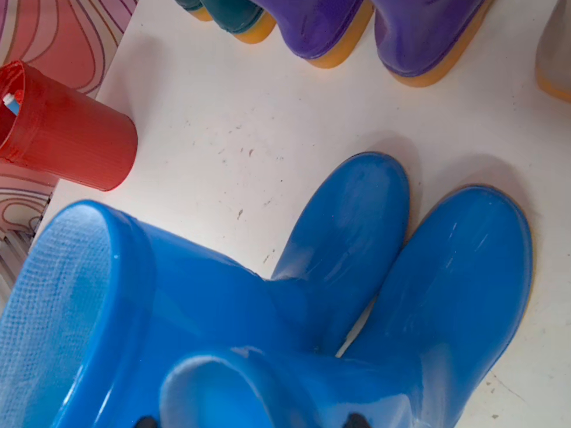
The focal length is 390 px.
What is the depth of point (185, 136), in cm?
48.8
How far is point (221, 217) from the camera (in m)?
0.439
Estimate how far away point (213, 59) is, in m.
0.484
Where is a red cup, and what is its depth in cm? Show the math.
Pixel: (67, 135)
Endpoints: (43, 170), (68, 88)
Apparent size = √((68 − 43)² + (170 − 88)²) = 86 px
Actual size ≈ 9.3 cm
Depth = focal length × actual size ÷ apparent size = 390 × 9.3 ÷ 86 = 42.2 cm
